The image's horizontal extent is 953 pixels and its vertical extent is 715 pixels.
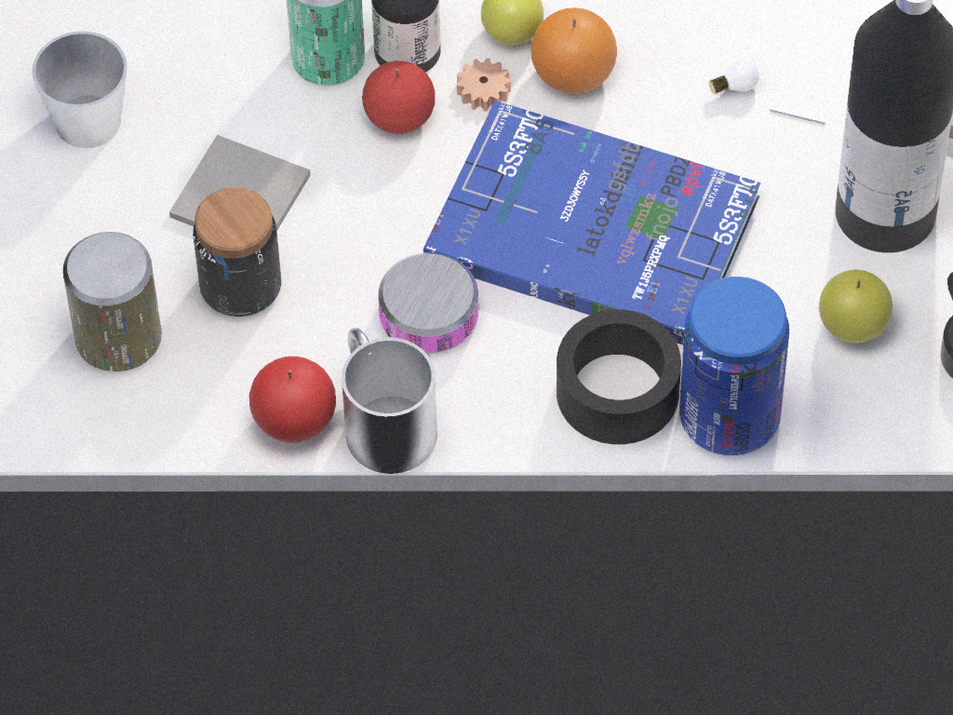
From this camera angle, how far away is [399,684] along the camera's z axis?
3923 mm

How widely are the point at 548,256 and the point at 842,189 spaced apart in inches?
10.16

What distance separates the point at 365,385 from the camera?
10.567 ft

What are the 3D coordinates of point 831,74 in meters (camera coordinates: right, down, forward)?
(0.316, -0.251, 3.431)

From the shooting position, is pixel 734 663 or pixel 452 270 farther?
pixel 734 663

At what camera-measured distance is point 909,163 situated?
321.7 centimetres

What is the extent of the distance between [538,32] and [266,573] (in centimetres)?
83.6

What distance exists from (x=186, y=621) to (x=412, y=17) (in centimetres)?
86.2

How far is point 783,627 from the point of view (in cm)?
395.4

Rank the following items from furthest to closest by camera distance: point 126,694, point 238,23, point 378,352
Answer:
point 126,694, point 238,23, point 378,352

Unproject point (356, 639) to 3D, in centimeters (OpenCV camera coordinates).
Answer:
(-12.3, 28.9, 395.2)

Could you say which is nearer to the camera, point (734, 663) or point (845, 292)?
point (845, 292)

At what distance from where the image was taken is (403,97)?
3.356 meters

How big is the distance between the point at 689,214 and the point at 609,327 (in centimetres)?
15.1

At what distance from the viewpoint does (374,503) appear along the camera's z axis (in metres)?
4.040

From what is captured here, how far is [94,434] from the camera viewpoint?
323.6 cm

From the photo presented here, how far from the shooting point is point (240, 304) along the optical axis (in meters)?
3.276
